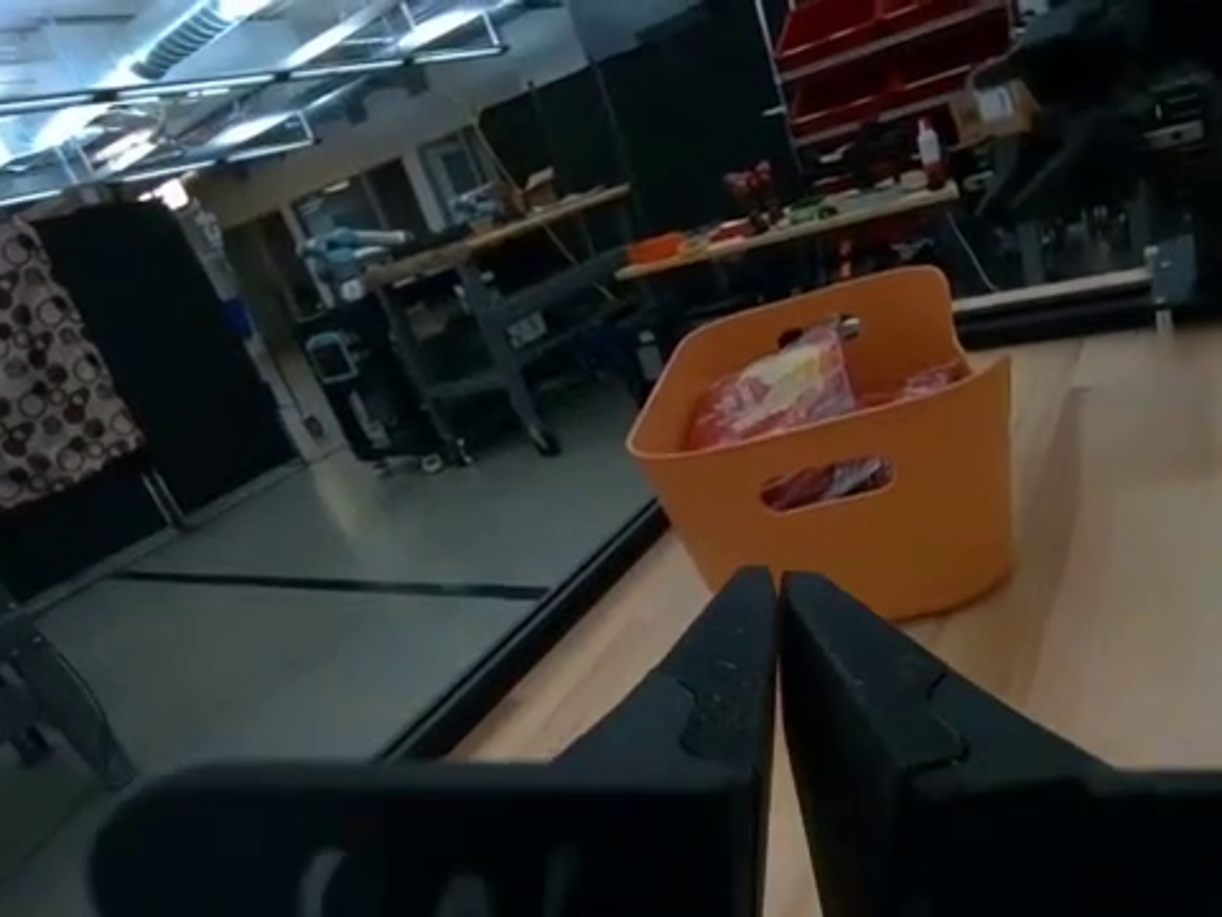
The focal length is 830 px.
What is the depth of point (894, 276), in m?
0.60
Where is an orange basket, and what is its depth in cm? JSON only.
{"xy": [915, 510], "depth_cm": 38.4}
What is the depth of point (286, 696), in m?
2.62
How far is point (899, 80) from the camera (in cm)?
442.4
